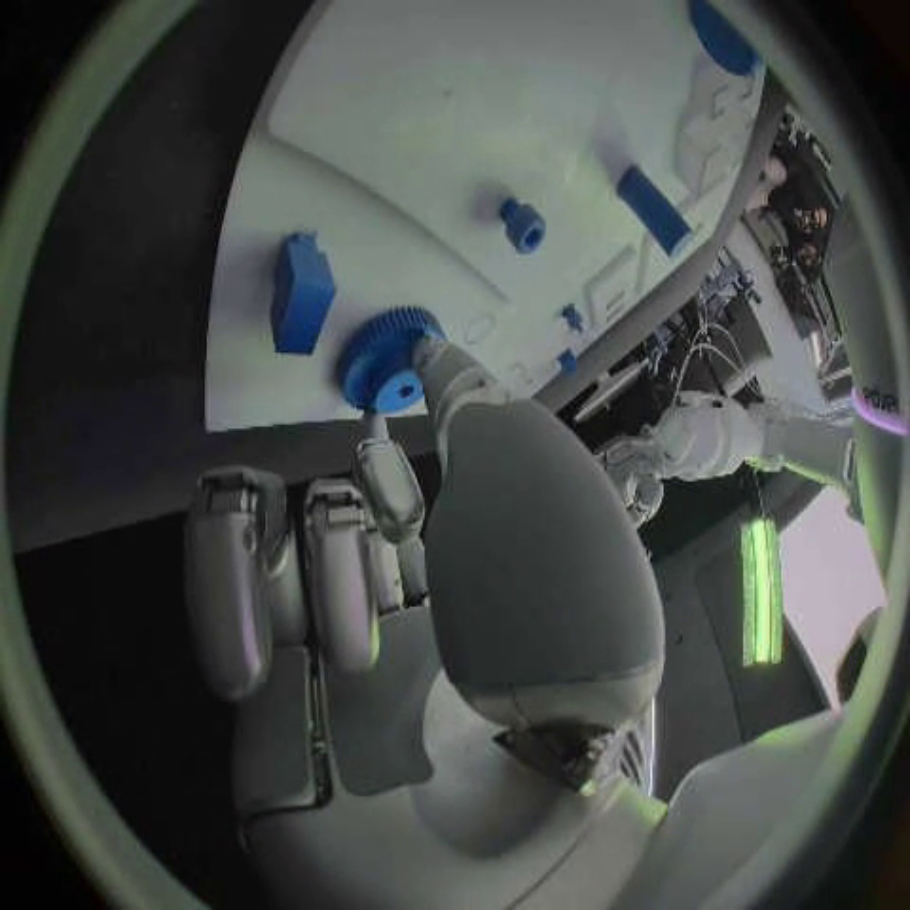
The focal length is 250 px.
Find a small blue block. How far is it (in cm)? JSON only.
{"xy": [304, 285], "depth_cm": 5.4}
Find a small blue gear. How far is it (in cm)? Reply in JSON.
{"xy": [378, 374], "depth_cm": 12.0}
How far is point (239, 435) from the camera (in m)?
0.121
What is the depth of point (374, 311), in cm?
10.6
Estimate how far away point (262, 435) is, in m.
0.135
